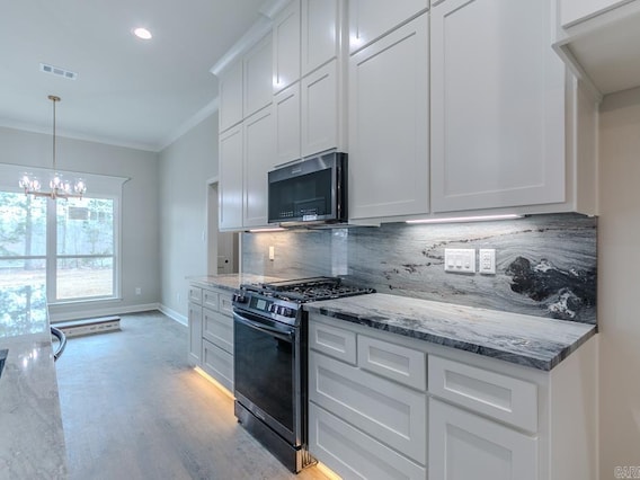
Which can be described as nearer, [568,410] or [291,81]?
[568,410]

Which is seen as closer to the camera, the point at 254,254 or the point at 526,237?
the point at 526,237

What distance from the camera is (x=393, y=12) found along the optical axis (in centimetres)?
178

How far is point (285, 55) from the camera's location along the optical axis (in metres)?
2.54

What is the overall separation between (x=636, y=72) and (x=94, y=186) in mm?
6779

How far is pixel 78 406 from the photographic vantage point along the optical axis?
275 cm

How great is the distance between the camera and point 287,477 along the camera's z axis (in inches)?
75.8

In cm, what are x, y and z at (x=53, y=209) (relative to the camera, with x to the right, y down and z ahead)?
(-424, -49, 558)

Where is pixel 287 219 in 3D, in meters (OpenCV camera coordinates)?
(-0.23, -0.15, 2.46)

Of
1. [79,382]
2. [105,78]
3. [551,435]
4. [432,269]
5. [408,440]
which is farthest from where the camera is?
[105,78]

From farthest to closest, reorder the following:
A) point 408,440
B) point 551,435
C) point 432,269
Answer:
1. point 432,269
2. point 408,440
3. point 551,435

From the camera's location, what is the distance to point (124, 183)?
20.3 ft

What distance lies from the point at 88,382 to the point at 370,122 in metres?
3.36

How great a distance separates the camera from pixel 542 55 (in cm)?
127

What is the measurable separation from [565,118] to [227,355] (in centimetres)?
266

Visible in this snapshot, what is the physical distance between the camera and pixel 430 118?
1634 mm

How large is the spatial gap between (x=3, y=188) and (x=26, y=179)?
5.51 feet

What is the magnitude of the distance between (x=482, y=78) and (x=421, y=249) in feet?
3.09

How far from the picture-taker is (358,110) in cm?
200

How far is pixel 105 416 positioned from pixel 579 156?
10.8 ft

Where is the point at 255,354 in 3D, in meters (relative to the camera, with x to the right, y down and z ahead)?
(-0.43, 0.77, 2.33)

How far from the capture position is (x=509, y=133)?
1371mm
